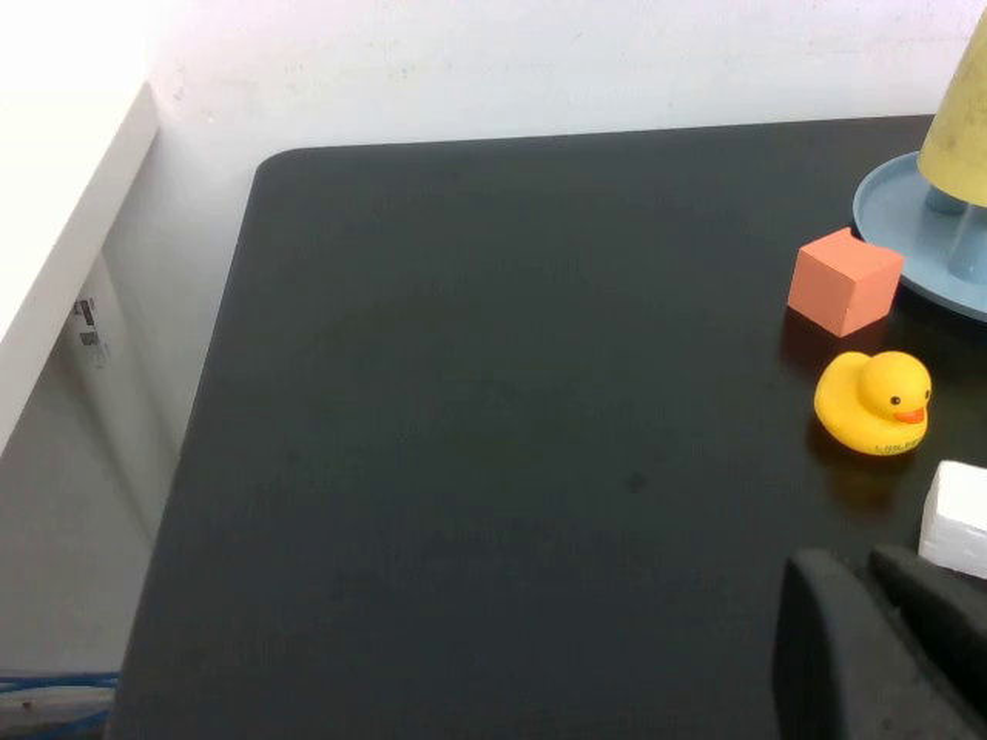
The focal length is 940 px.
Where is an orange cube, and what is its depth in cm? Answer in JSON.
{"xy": [844, 281], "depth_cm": 49.2}
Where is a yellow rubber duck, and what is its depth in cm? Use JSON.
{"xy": [872, 400], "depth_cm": 42.7}
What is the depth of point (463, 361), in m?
0.488
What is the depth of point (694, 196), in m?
0.625
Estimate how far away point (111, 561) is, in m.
1.005
